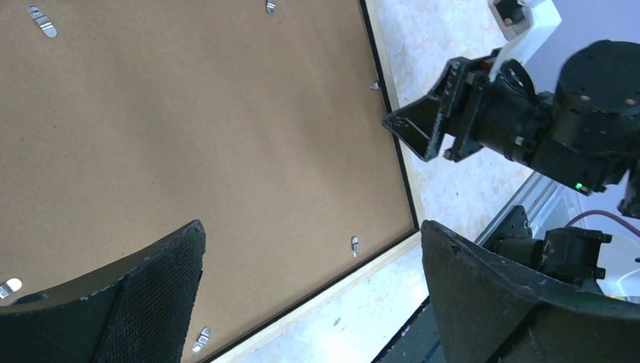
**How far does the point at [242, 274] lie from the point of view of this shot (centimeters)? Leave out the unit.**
33.9

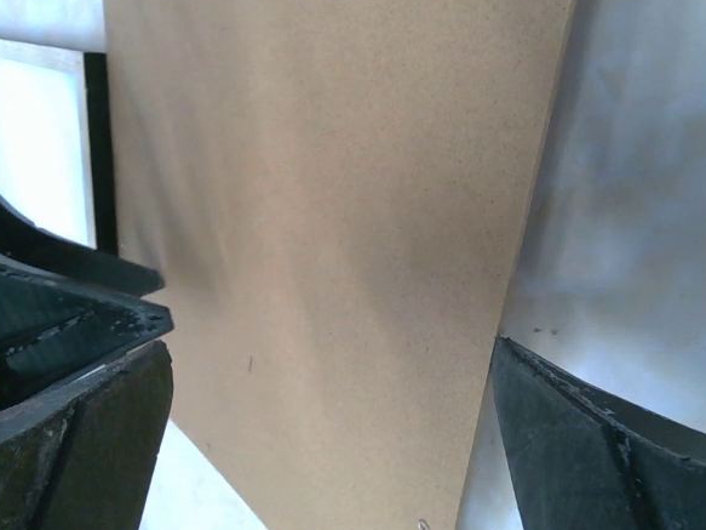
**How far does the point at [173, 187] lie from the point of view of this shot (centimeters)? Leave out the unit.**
30.4

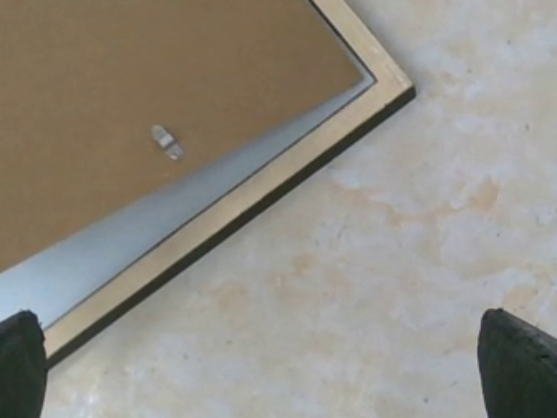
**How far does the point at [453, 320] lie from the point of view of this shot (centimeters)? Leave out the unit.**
39.8

